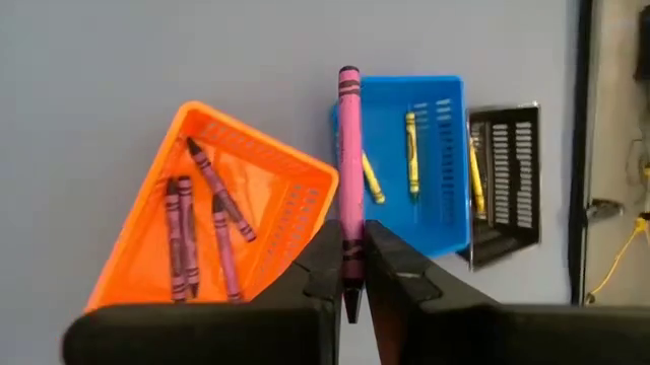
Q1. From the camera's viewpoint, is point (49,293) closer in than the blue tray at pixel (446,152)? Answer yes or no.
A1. Yes

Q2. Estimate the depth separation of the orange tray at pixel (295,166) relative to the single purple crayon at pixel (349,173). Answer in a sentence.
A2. Depth-wise, the orange tray at pixel (295,166) exceeds the single purple crayon at pixel (349,173) by 5.4 in.

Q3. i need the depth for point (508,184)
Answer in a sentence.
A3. The z-distance from the camera to point (508,184) is 14.9 in.

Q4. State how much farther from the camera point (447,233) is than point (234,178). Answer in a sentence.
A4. Taking point (234,178) as the reference, point (447,233) is farther away by 2.2 in.

